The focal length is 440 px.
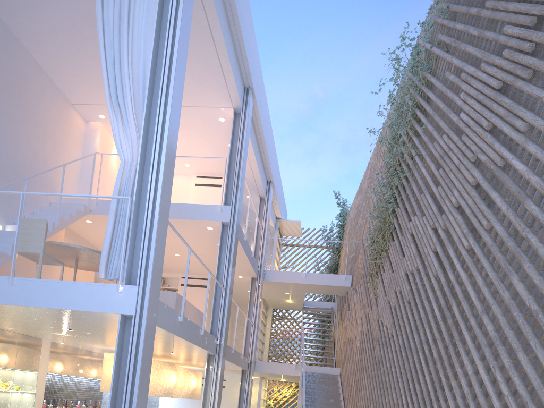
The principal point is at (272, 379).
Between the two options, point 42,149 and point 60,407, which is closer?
point 42,149

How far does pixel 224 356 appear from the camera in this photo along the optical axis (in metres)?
4.34

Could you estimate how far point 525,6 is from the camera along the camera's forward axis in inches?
72.2

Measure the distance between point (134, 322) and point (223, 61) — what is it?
283 cm

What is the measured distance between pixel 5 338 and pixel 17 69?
2.34 meters

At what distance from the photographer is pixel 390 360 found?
3.44 meters

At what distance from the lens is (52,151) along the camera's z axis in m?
4.37

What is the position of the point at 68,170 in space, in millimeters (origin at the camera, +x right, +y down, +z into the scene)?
(-2166, -2227, 4647)

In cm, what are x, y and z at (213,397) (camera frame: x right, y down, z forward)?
(-57, 17, 425)

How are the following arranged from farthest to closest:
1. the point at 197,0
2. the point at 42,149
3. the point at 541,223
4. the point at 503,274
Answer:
the point at 42,149 → the point at 197,0 → the point at 503,274 → the point at 541,223

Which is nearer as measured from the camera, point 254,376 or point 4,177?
point 4,177

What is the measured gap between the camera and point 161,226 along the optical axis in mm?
2505

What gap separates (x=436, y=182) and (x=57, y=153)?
374 centimetres

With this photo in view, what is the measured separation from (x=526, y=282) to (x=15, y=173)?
4.84m

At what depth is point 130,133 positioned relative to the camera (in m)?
2.63

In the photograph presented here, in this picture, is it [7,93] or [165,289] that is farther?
[165,289]

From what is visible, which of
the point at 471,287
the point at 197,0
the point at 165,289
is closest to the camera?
the point at 471,287

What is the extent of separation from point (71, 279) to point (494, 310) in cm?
471

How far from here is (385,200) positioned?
4171 millimetres

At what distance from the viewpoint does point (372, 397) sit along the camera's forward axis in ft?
13.2

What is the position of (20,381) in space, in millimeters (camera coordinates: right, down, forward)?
(-2420, 19, 4214)

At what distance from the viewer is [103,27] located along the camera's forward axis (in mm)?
2708

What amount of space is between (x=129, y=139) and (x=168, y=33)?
0.62m
